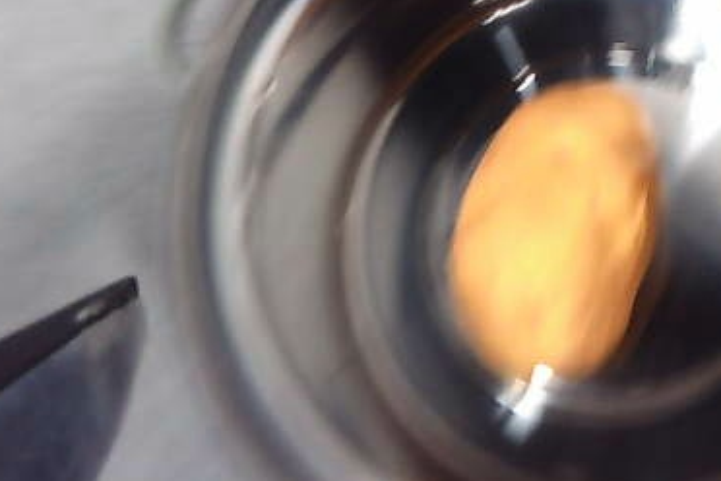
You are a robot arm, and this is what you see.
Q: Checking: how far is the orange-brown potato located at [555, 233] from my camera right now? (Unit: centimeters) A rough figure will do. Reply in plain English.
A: The distance between the lens and the orange-brown potato located at [555, 233] is 25 cm.
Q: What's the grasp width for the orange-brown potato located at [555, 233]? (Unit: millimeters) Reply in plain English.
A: The real width of the orange-brown potato located at [555, 233] is roughly 60 mm.
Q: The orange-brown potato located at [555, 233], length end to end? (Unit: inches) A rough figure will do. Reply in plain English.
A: The maximum extent of the orange-brown potato located at [555, 233] is roughly 4 in.
